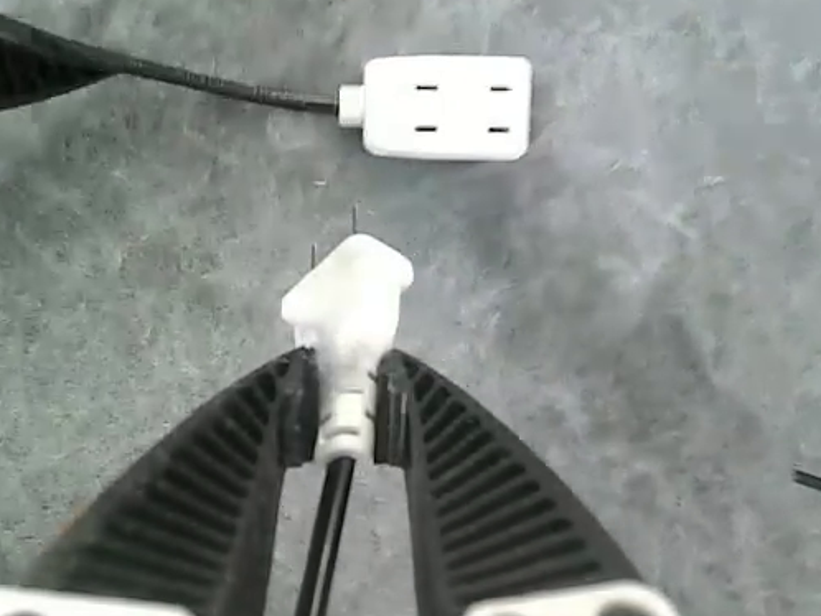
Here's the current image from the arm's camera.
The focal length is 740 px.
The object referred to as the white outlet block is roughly 5.9 centimetres long.
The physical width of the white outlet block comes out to 3.1 centimetres.
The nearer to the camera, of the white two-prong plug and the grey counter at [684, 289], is the white two-prong plug.
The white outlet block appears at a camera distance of 22.2 centimetres.
